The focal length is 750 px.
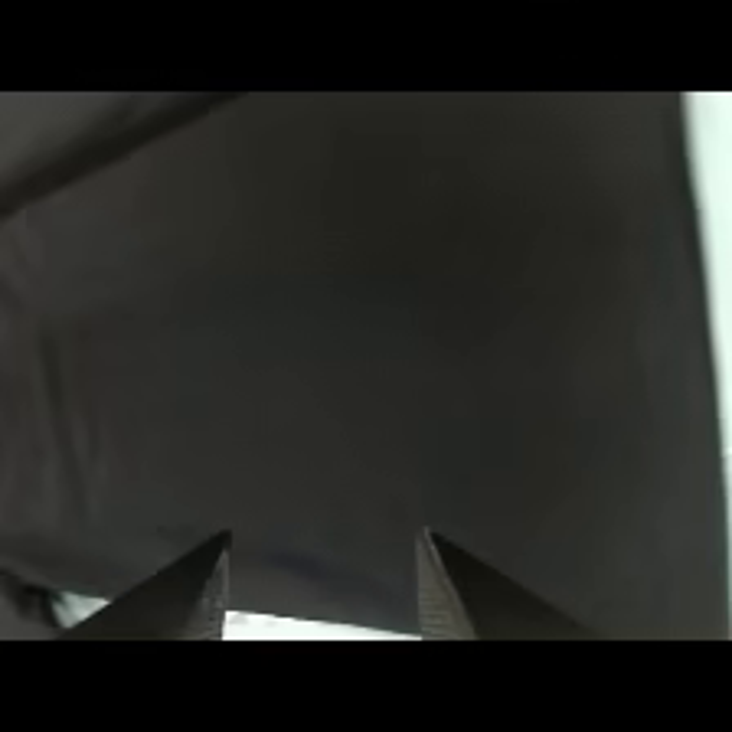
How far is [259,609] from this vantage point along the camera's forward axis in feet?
1.23

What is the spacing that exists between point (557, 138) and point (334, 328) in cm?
11.3

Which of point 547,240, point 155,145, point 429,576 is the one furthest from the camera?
point 155,145

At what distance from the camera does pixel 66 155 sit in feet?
1.28

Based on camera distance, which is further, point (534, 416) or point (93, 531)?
point (93, 531)

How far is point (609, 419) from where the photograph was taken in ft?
0.82

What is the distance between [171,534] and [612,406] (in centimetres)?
24.6

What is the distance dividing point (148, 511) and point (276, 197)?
191 millimetres

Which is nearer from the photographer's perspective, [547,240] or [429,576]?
[429,576]

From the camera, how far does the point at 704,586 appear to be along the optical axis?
0.24m

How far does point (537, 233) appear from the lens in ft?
0.83

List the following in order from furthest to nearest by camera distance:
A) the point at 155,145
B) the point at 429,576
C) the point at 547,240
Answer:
the point at 155,145, the point at 547,240, the point at 429,576

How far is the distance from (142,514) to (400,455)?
0.581 feet

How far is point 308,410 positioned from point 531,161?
0.453ft

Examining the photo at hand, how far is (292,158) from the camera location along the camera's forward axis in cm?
31.0

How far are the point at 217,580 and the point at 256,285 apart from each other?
0.608 ft

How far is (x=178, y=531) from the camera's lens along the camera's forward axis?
0.40m

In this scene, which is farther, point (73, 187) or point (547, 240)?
point (73, 187)

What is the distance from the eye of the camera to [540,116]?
0.809ft

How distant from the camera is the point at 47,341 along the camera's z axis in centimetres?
43.7

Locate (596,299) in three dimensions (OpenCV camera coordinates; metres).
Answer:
(0.092, -0.035, 0.246)

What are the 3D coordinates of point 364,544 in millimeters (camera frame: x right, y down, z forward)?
(20, 60, 326)

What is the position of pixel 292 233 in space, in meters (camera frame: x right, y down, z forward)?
(-0.011, -0.073, 0.317)
